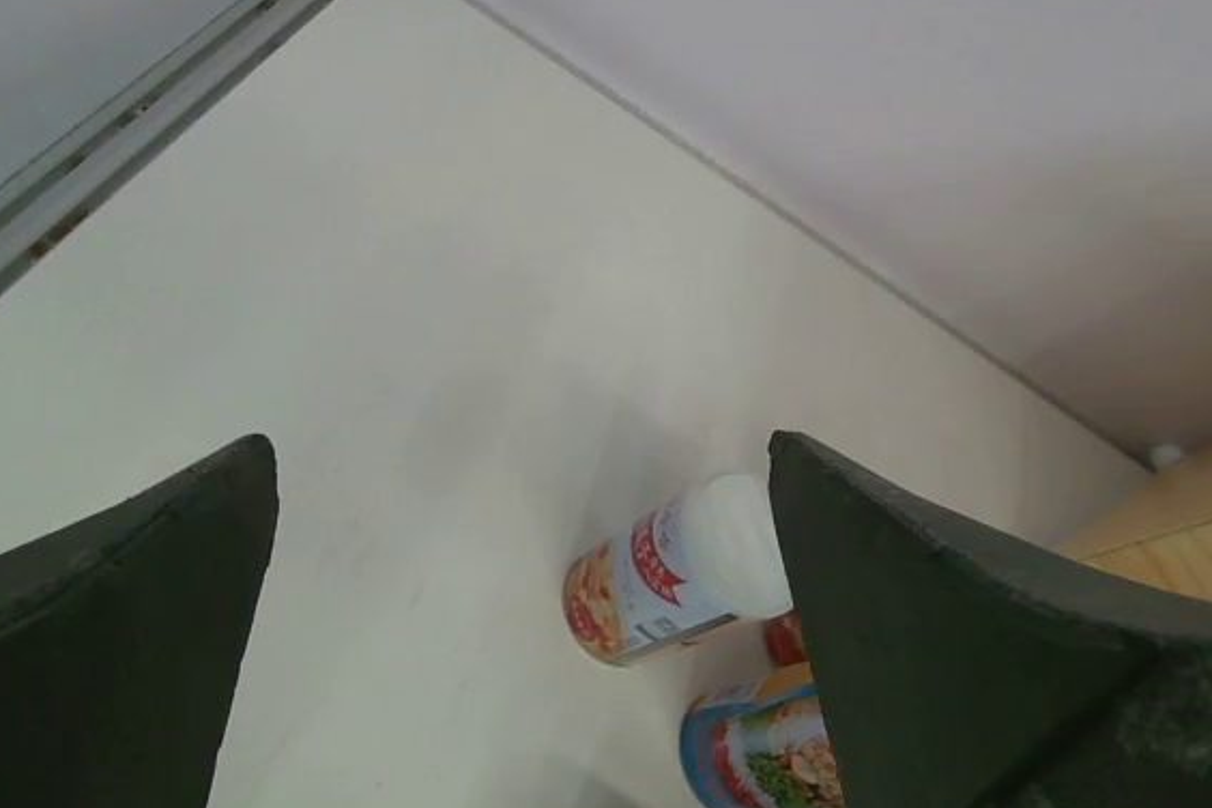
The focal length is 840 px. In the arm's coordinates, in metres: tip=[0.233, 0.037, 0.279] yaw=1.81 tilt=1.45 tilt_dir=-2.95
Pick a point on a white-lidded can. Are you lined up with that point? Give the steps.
White-lidded can: at (695, 566)
Spot straight below the gripper: (274, 705)
Gap right in the picture ≈ 0.147 m
Gap up in the picture ≈ 0.047 m
Picture right, in the arm's axes = (cos(yaw), sin(yaw)) = (cos(1.81), sin(1.81)) = (-0.237, 0.972)
Picture up, in the arm's axes = (-sin(yaw), cos(yaw)) = (-0.972, -0.237)
Move = gap right × picture right + gap up × picture up = 0.147 × (-0.237, 0.972) + 0.047 × (-0.972, -0.237) = (-0.081, 0.132) m
New position = tip + move = (0.233, 0.037) + (-0.081, 0.132) = (0.152, 0.169) m
Distance to move = √((-0.081)² + 0.132²) = 0.155 m
Lined up (within 0.02 m)? 0.155 ≥ 0.02, so no
